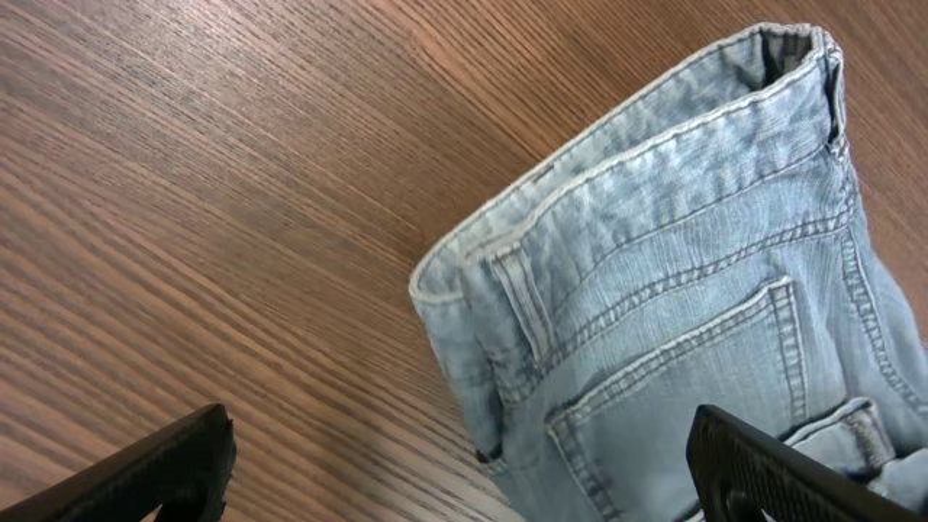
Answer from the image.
Euclidean distance to the back pocket at x=682, y=392 from fingertips (mm): 172
